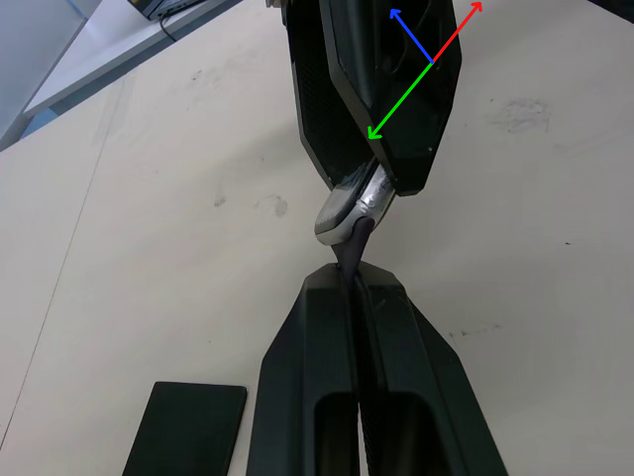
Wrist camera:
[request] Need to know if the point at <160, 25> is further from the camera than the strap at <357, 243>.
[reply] yes
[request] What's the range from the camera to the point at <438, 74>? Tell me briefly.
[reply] 8.6 centimeters or so.
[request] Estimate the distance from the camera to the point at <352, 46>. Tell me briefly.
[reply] Close to 8.0 centimeters.
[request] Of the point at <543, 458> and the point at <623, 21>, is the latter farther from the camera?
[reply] yes
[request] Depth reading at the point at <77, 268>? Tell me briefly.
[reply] Close to 29.8 centimeters.
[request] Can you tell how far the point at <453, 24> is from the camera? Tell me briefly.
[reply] Maybe 8.8 centimeters.
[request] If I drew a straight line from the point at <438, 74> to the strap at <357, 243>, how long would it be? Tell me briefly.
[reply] Close to 4.2 centimeters.
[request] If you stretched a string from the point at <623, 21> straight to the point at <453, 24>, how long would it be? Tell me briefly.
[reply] Just about 18.8 centimeters.
